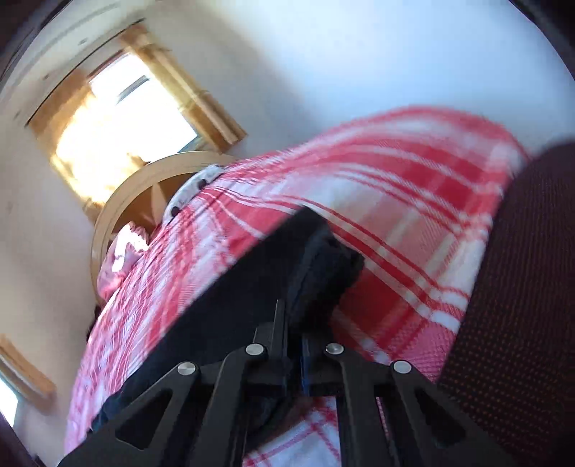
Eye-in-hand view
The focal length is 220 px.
> If I'm looking through this camera, how far away is pixel (213, 118)?
Around 4.9 ft.
> Compared with pixel (310, 315), is pixel (118, 122) closer to the camera?
Nope.
> Find the difference in distance from the camera, pixel (182, 163) versus pixel (426, 131).
Around 4.5 ft.
> If I drew a straight line from pixel (182, 163) to pixel (213, 118), how long would it be?
Around 1.5 ft.
> What distance separates pixel (310, 315) from pixel (122, 159)?
Around 6.8 ft.
> Can you tell how far pixel (122, 159) is from the camera?
Around 4.5 ft.
> How far away does pixel (259, 58) sit from the point where this was shot?
Around 4.4 ft.
